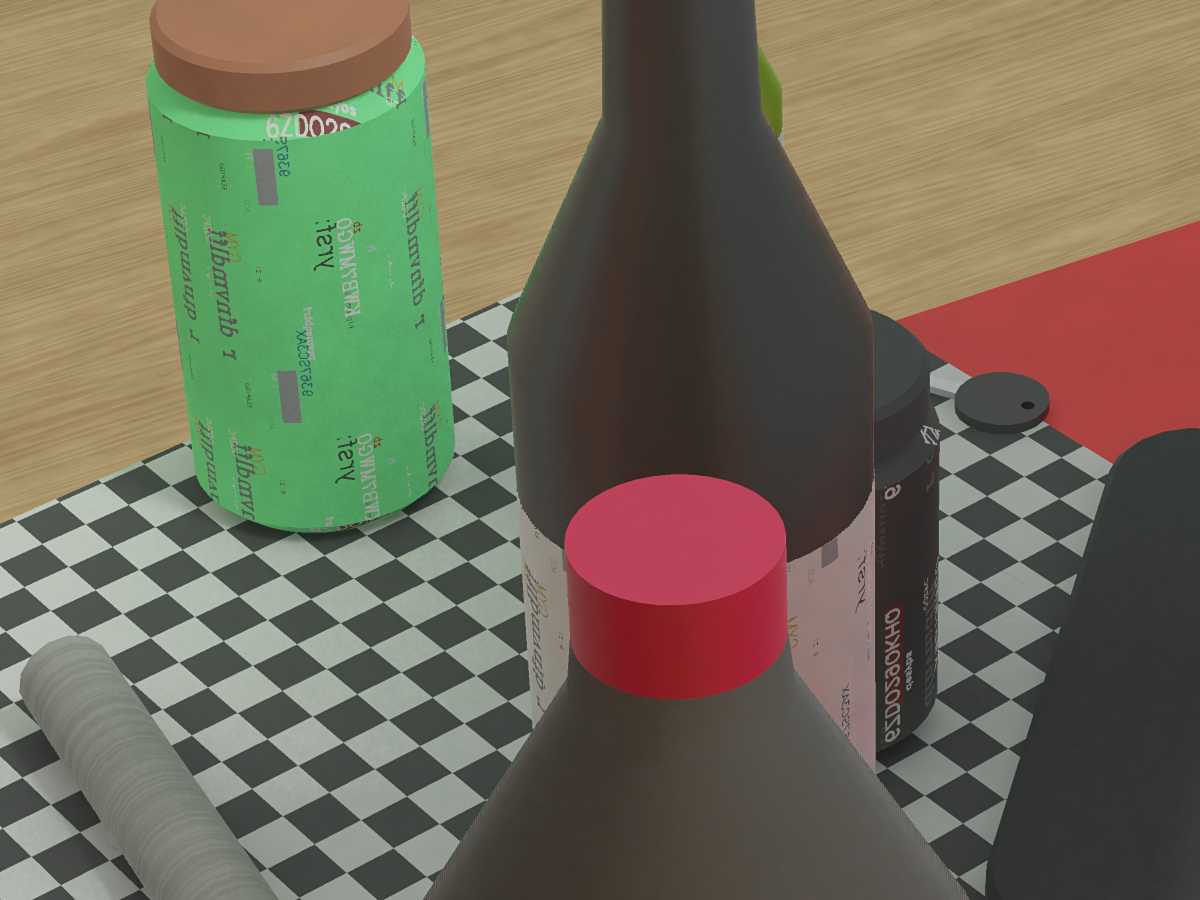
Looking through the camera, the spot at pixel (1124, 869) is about 905 mm away.
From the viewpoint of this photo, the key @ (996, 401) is 1082 mm away.
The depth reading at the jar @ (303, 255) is 991 mm.
